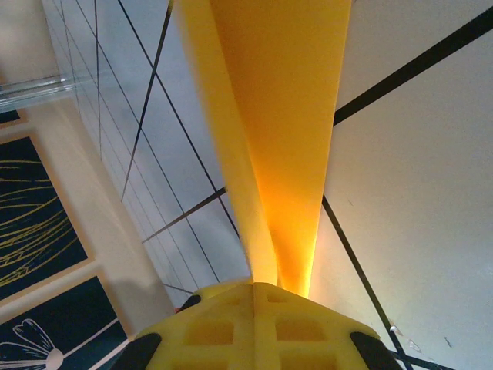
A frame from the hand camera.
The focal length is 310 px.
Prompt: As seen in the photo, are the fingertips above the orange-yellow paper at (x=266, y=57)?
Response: No.

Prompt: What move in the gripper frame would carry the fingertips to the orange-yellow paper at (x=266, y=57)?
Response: Right by 0.005 meters; up by 0.066 meters; forward by 0.054 meters.

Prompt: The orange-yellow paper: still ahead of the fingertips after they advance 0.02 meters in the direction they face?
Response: Yes.

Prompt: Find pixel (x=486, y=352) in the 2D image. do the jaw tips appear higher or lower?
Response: Higher.

